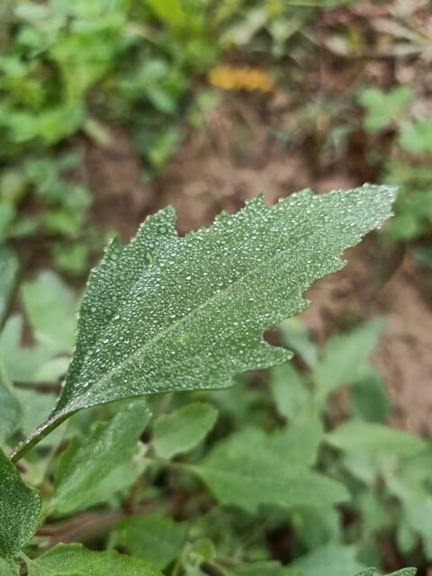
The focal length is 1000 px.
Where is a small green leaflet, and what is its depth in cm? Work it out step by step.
Location: (207, 295)
Edge pixels: (15, 454), (388, 187)
Size in pixels = √((388 − 15)² + (454 − 187)²) = 459 px
Physical size ≈ 7.7 cm
Depth = focal length × physical size / size in pixels = 1000 × 7.7 / 459 = 16.8 cm
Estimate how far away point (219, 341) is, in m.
0.17
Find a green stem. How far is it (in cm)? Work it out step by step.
Location: (37, 436)
Edge pixels: (11, 459), (73, 412)
Size in pixels = √((73 − 11)² + (459 − 412)²) = 78 px
Physical size ≈ 1.3 cm
Depth = focal length × physical size / size in pixels = 1000 × 1.3 / 78 = 16.7 cm
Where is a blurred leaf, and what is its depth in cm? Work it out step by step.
Location: (263, 476)
Edge pixels: (191, 467), (346, 498)
Size in pixels = √((346 − 191)² + (498 − 467)²) = 158 px
Physical size ≈ 3.7 cm
Depth = focal length × physical size / size in pixels = 1000 × 3.7 / 158 = 23.4 cm
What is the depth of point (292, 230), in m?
0.17
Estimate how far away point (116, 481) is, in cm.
20.5
